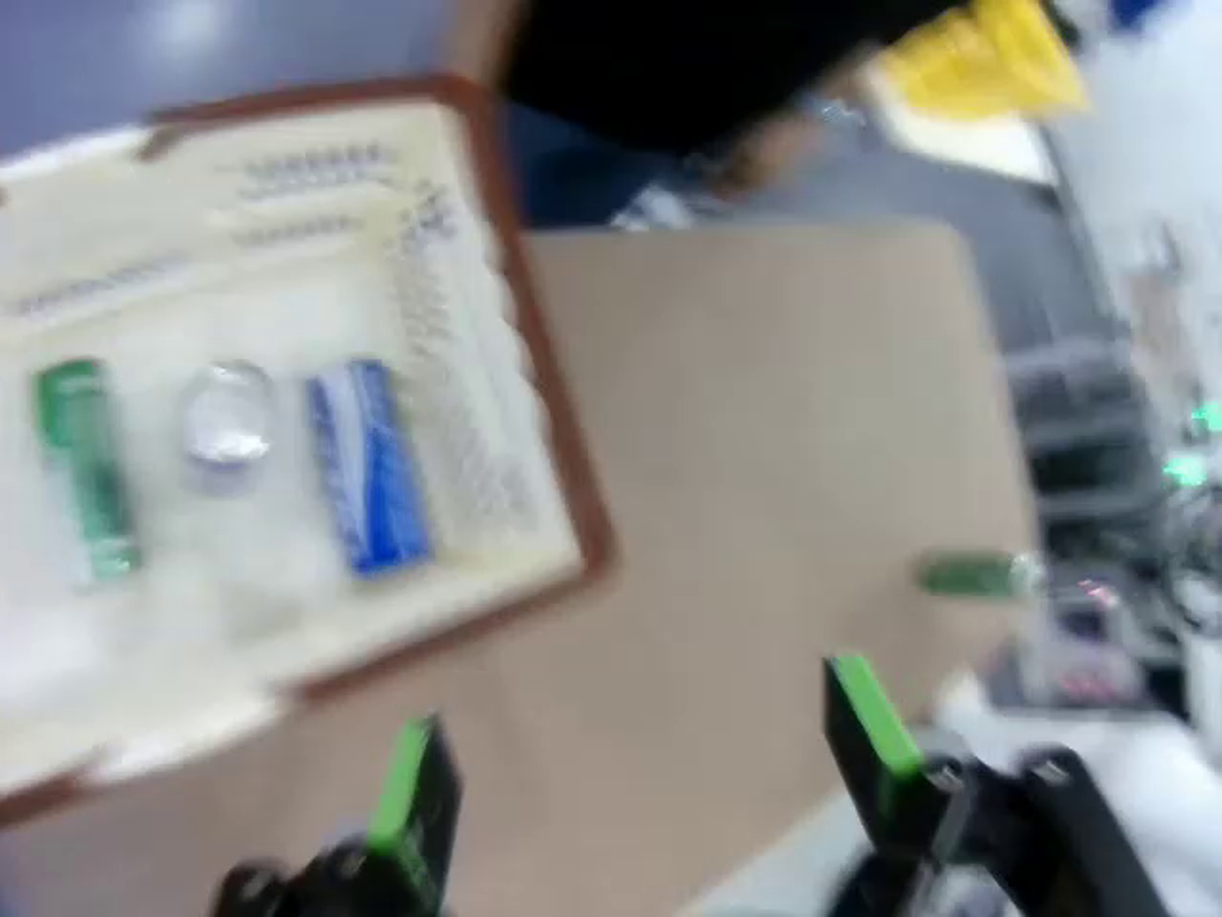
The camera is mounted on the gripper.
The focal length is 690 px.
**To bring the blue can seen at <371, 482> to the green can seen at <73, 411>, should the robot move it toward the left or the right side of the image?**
left

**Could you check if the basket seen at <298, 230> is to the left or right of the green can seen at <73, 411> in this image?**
right

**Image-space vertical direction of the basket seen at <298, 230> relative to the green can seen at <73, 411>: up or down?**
up

